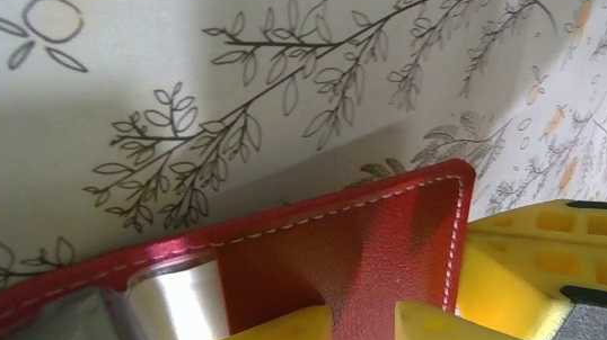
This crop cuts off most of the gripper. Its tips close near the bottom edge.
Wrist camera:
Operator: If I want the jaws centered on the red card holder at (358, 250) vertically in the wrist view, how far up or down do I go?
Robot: In the gripper frame, the vertical correction needed to align with the red card holder is 1.7 centimeters up.
